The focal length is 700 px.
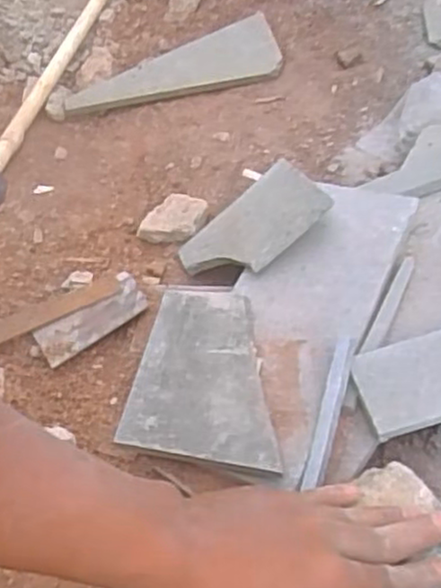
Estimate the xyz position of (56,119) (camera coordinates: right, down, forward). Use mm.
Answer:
(-213, -226, 885)

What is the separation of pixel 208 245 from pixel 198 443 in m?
0.232

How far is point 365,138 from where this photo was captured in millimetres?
829

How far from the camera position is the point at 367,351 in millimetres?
569

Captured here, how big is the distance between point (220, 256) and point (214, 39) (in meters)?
0.399

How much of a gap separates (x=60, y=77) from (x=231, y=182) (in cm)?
32.2

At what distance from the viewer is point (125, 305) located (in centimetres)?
68.1

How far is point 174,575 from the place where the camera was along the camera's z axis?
35.6cm

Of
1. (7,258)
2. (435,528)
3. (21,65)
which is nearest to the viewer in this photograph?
(435,528)

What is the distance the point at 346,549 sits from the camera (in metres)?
0.408

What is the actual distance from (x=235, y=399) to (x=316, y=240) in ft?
0.599

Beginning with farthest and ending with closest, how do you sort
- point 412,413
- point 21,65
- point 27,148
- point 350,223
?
point 21,65, point 27,148, point 350,223, point 412,413

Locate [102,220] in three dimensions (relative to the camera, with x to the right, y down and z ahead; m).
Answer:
(-0.133, -0.084, 0.784)

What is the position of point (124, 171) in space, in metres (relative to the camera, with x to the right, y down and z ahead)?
(-0.116, -0.148, 0.832)

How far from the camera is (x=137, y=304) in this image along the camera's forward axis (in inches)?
26.95

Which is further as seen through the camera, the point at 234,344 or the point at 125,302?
the point at 125,302

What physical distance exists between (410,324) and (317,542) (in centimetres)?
25.0

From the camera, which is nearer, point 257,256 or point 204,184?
point 257,256

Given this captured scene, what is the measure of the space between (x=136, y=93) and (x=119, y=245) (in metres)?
0.248

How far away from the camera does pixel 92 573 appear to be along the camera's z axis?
0.339 metres

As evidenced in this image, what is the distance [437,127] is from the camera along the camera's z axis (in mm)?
759

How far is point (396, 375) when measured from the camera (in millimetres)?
554

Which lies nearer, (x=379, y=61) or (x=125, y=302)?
(x=125, y=302)
